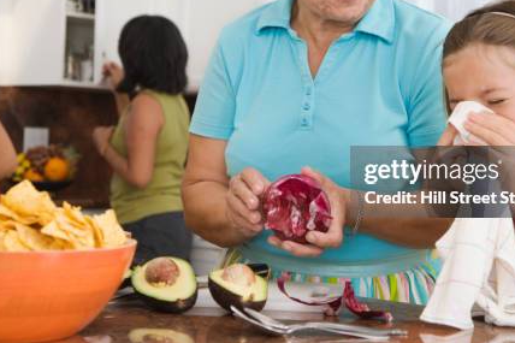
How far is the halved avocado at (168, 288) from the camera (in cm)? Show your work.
Endpoints: (131, 284), (198, 284)
Real span ≈ 8.2 cm
Span in the image = 198 - 131 = 67 px
Focal length ≈ 940 px
Distance = focal length * real span / span in the image = 940 * 8.2 / 67 = 115.0 cm
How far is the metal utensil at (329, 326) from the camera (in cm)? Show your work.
Endpoints: (230, 311), (405, 335)
Real span ≈ 19.1 cm
Span in the image = sqrt((405 - 230)^2 + (335 - 311)^2) = 177 px
Distance = focal length * real span / span in the image = 940 * 19.1 / 177 = 101.4 cm
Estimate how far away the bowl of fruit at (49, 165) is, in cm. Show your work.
Endpoints: (16, 168), (77, 167)
Real span ≈ 27.5 cm
Span in the image = sqrt((77 - 16)^2 + (168 - 167)^2) = 61 px
Distance = focal length * real span / span in the image = 940 * 27.5 / 61 = 423.8 cm
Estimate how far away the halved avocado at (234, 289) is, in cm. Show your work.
Endpoints: (208, 287), (268, 287)
Real span ≈ 7.2 cm
Span in the image = 268 - 208 = 60 px
Distance = focal length * real span / span in the image = 940 * 7.2 / 60 = 112.8 cm
